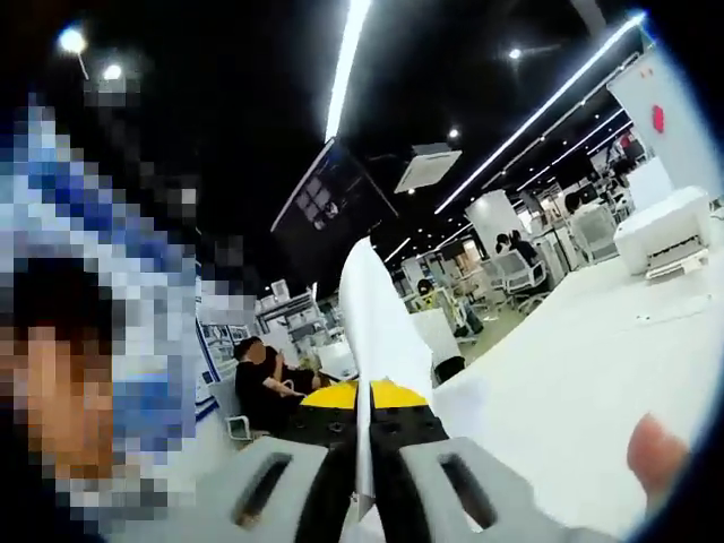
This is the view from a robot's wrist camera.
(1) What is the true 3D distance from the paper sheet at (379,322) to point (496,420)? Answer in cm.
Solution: 37.4 cm.
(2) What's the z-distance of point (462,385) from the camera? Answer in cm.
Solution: 53.9 cm.
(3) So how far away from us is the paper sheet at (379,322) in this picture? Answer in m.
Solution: 0.147 m.
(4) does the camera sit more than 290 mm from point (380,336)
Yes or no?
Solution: No.
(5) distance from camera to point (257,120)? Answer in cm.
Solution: 170.2 cm.
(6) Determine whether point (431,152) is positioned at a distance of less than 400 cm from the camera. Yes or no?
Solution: Yes.
